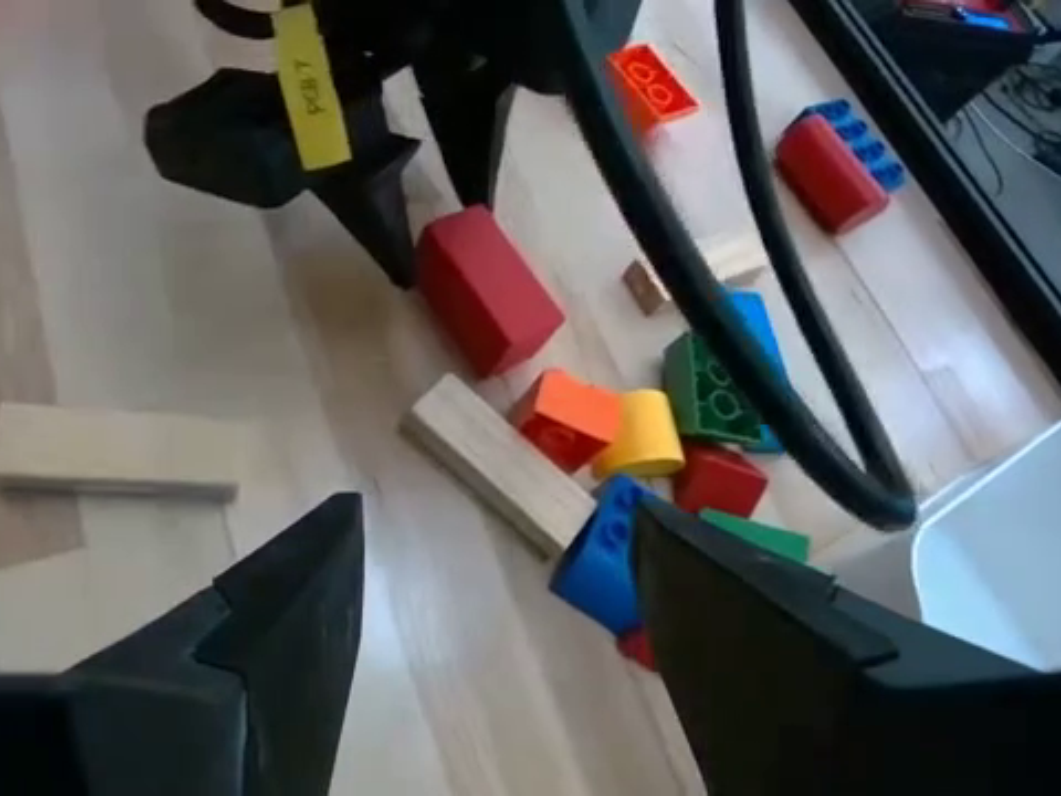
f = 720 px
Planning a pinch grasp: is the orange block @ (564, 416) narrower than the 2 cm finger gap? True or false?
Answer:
False
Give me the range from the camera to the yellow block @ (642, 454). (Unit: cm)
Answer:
Around 27.6 cm
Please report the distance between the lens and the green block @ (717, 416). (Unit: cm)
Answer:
Around 29.2 cm
